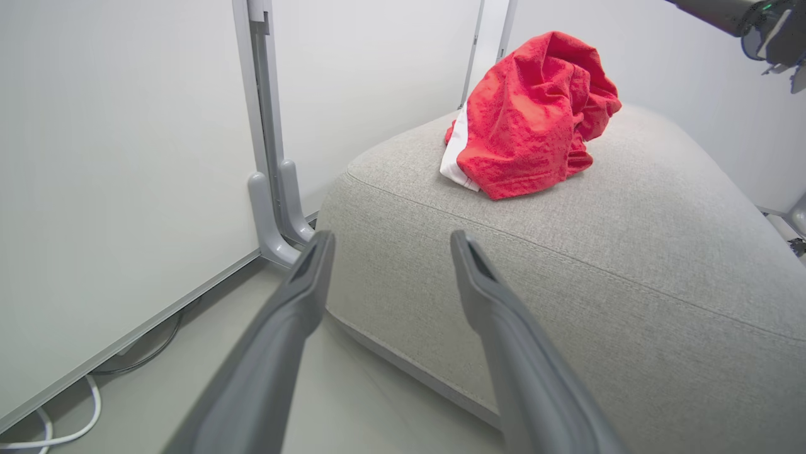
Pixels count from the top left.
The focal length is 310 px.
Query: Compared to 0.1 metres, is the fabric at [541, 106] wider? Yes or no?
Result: yes
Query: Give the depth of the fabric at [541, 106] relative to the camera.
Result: roughly 0.31 metres
